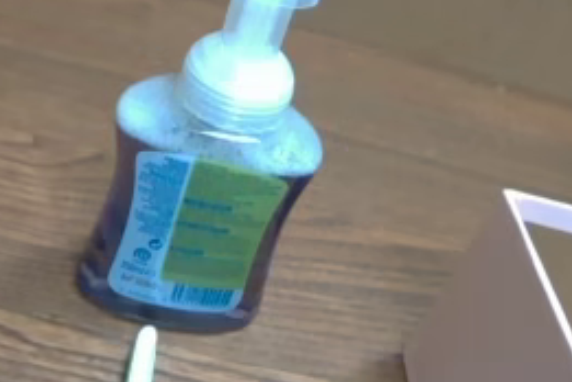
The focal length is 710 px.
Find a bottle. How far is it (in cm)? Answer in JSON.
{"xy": [215, 139], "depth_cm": 25.6}
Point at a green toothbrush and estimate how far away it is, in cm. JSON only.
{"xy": [143, 354], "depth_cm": 28.4}
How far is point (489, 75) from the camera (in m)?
0.636
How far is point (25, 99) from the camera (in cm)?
41.6
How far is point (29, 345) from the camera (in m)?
0.283
